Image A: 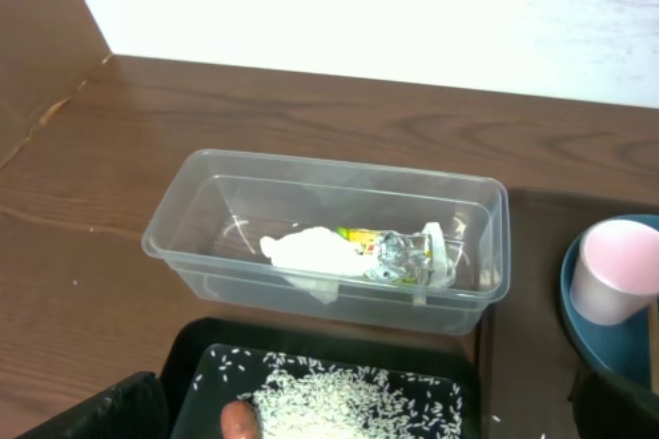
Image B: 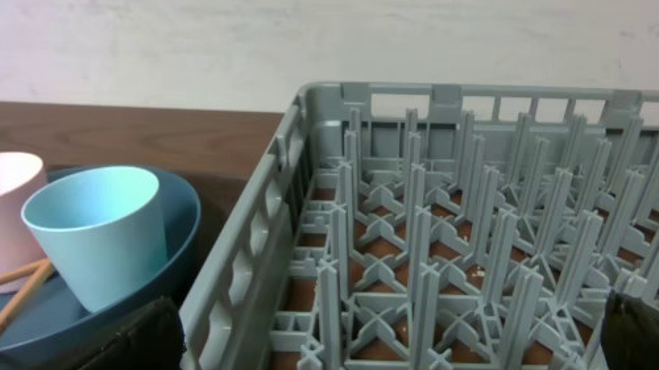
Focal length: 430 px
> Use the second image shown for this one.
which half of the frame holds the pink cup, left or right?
left
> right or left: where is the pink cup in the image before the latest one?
right
